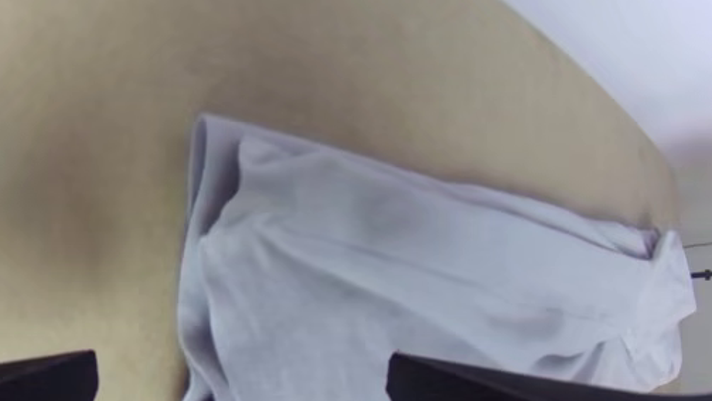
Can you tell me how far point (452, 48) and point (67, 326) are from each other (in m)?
0.25

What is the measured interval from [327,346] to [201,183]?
0.256 feet

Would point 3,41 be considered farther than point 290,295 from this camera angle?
No

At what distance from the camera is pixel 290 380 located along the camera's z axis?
0.17 m

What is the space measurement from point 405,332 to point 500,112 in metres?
0.17

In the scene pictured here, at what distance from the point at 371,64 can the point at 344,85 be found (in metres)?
0.02

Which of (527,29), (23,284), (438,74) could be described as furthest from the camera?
(527,29)

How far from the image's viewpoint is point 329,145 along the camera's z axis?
19.8 centimetres

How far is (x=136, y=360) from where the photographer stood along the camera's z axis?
0.14 meters

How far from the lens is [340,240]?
186 millimetres

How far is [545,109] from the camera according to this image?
36.5 cm

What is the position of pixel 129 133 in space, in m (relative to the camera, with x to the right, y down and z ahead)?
(-0.072, -0.023, 0.144)

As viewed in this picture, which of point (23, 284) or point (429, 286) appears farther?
point (429, 286)

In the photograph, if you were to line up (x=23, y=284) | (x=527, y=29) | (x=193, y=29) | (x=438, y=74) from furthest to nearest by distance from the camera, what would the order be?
1. (x=527, y=29)
2. (x=438, y=74)
3. (x=193, y=29)
4. (x=23, y=284)

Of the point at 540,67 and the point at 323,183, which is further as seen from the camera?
the point at 540,67

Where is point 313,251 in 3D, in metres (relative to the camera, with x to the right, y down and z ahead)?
(-0.016, 0.019, 0.179)

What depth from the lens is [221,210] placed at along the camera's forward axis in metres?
0.16

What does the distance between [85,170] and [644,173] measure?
0.67 meters

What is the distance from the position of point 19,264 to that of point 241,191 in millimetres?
77

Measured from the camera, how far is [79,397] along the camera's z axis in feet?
0.28

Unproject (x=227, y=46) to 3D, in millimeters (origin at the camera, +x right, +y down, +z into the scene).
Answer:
(-46, -59, 175)

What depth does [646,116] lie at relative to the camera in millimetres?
664

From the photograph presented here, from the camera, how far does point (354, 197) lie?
0.19 meters
